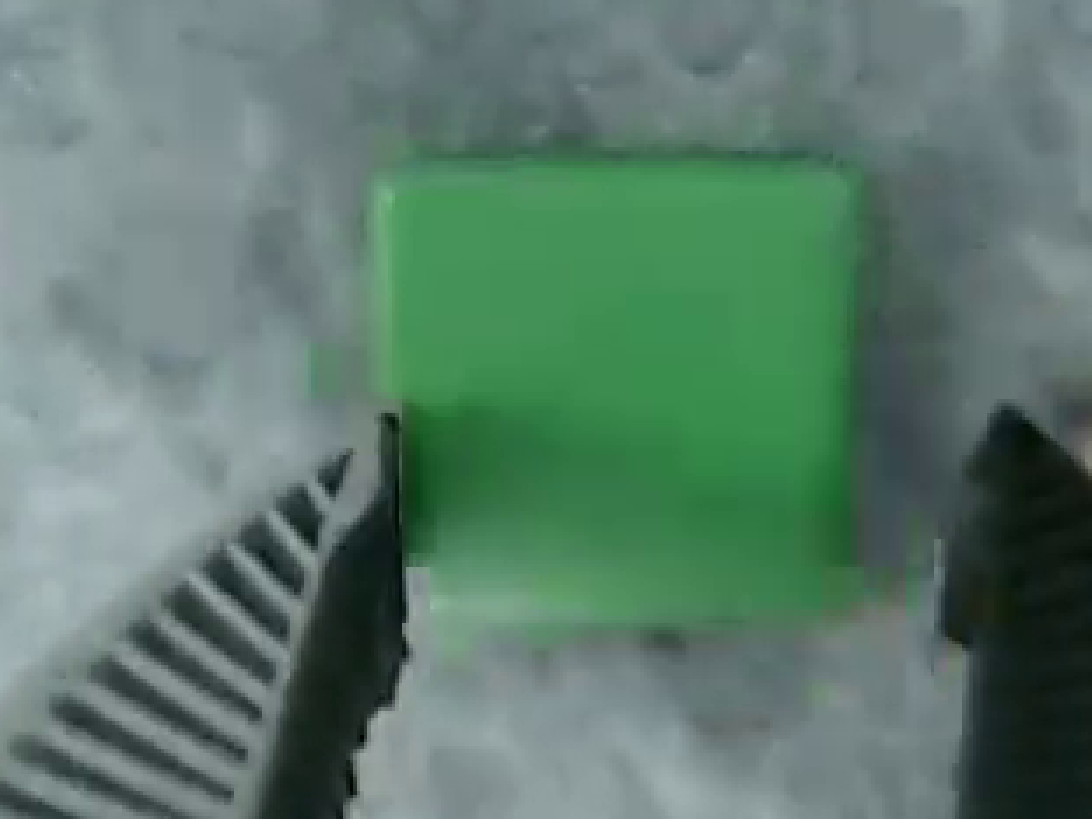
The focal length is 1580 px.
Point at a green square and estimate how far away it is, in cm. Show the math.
Position in the image: (614, 337)
Opposite edges: (383, 393), (852, 393)
Size in pixels = 852 - 383 = 469 px
Physical size ≈ 3.5 cm
Depth = focal length · physical size / size in pixels = 1580 · 3.5 / 469 = 11.8 cm
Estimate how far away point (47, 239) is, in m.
0.12
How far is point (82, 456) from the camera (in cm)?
12.8
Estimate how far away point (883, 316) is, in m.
0.12
